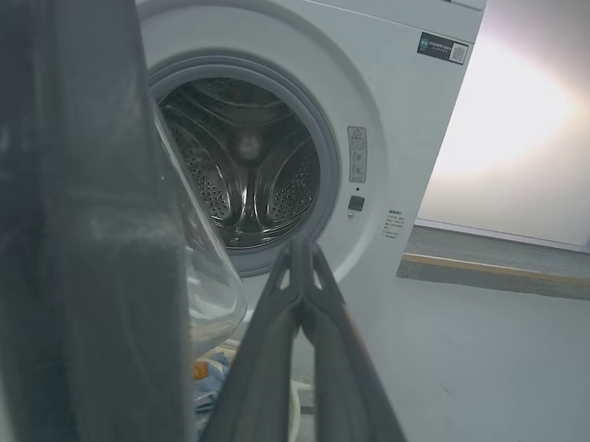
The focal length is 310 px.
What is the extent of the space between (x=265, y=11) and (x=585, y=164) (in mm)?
1753

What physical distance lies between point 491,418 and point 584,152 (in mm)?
1375

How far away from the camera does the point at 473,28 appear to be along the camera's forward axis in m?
0.372

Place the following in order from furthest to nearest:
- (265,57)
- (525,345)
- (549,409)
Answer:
(525,345) → (549,409) → (265,57)

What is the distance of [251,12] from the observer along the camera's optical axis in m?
0.371

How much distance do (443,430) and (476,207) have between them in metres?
1.173

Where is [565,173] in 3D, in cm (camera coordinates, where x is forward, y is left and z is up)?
(141.2, -130.4, 22.8)

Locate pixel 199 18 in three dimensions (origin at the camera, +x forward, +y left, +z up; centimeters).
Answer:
(37.2, 11.6, 24.6)

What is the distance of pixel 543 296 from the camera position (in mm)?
1212

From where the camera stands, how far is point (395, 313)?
99.6 centimetres

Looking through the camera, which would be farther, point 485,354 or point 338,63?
point 485,354

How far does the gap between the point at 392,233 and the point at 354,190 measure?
0.302 ft

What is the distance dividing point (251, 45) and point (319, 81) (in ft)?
0.319

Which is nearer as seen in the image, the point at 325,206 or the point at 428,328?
the point at 325,206

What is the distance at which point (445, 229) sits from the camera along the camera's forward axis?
1440mm

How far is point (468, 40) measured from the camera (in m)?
0.381

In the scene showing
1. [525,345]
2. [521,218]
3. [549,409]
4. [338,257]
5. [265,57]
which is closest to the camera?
[265,57]

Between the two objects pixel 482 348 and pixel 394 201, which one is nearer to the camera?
pixel 394 201

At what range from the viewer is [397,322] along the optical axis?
3.152ft

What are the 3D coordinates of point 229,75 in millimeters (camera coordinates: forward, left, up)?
(411, 87, 192)

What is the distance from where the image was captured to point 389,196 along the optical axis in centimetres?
46.5

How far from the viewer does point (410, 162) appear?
17.54 inches

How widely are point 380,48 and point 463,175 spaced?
1.277 meters
